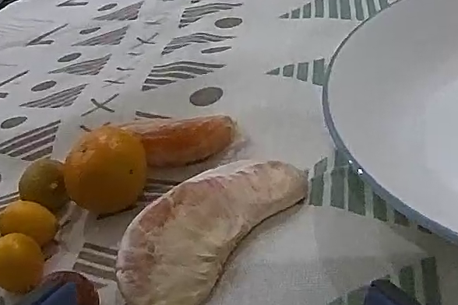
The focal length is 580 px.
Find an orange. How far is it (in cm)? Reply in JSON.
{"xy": [104, 169], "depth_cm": 25.2}
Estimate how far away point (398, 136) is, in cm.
22.8
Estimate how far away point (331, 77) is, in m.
0.234
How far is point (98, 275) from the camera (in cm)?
23.5
